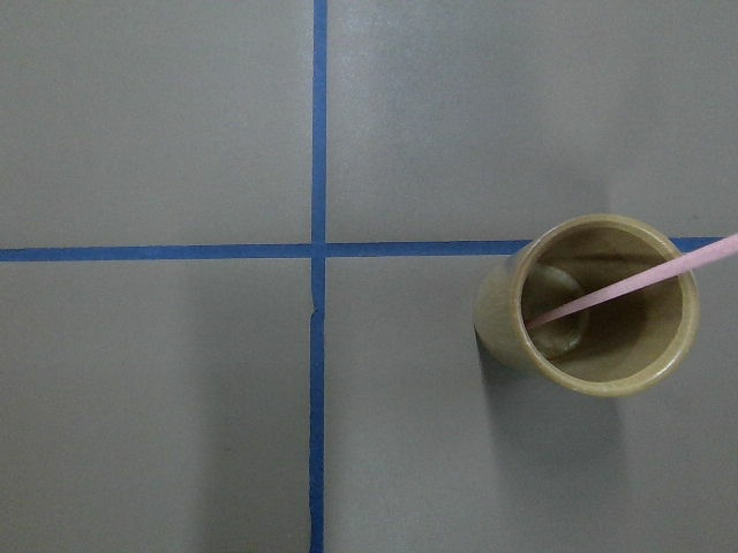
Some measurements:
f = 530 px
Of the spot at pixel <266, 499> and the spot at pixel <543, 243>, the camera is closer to the spot at pixel <543, 243>.
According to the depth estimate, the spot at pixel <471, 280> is 37 centimetres from the camera.
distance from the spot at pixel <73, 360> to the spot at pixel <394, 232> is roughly 25 centimetres
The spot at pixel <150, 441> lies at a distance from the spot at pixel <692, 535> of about 37 centimetres.
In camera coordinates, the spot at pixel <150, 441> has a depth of 37 centimetres.
